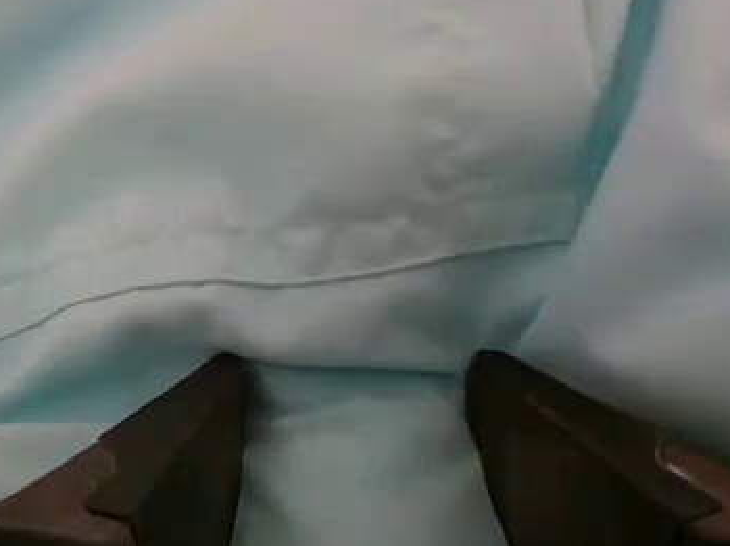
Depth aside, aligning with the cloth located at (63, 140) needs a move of 51 millimeters to the left and 36 millimeters up.
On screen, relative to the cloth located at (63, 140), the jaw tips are lower.
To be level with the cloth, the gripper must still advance 23 millimeters.
